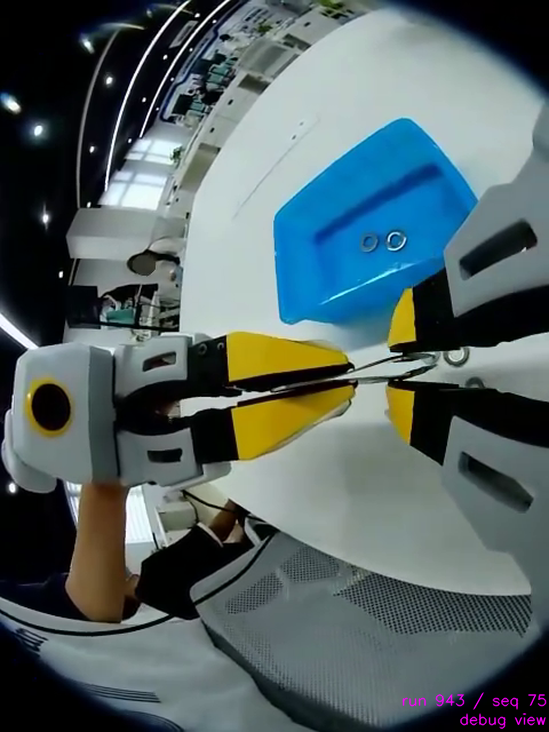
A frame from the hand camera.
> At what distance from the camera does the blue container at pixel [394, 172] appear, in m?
about 0.139 m
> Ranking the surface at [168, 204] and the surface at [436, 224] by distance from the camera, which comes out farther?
the surface at [168, 204]
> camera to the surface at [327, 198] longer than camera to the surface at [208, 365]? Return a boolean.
true
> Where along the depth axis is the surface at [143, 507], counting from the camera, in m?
about 3.254 m
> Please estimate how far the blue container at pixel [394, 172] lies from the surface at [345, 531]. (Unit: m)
about 0.330 m
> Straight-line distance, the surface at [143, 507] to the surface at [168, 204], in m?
about 4.905 m
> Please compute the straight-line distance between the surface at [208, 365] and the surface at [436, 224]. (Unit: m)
about 0.182 m
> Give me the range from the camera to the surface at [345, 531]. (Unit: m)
about 0.189 m
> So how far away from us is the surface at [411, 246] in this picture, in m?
about 0.150 m
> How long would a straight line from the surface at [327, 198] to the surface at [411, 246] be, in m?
about 0.092 m
